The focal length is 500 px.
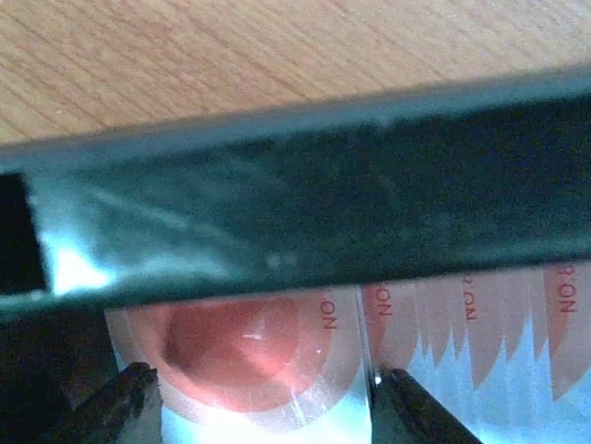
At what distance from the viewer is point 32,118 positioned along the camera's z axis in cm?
10.2

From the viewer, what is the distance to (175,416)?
0.101 m

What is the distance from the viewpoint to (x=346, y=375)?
0.324 feet

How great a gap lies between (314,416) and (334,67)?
6.9 centimetres

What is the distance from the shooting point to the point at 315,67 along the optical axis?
0.099 meters

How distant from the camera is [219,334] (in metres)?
0.097

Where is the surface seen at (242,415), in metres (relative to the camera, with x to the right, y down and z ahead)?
(-0.011, 0.039, 0.100)

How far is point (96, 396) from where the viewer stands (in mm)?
72

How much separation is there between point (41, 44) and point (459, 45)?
84mm

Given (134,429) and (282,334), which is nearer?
(134,429)

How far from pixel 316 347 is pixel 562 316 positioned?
4.6cm

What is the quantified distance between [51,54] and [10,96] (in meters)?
0.013

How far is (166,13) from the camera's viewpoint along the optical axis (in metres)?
0.097

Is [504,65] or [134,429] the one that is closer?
[134,429]

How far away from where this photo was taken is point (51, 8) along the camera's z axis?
9.7cm

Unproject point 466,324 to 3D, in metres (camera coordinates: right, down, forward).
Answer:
(0.032, 0.019, 0.097)

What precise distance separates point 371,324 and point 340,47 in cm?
5.4

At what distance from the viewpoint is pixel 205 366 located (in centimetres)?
9.9

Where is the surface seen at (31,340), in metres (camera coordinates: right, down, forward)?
(-0.040, 0.018, 0.073)

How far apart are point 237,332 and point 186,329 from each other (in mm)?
10
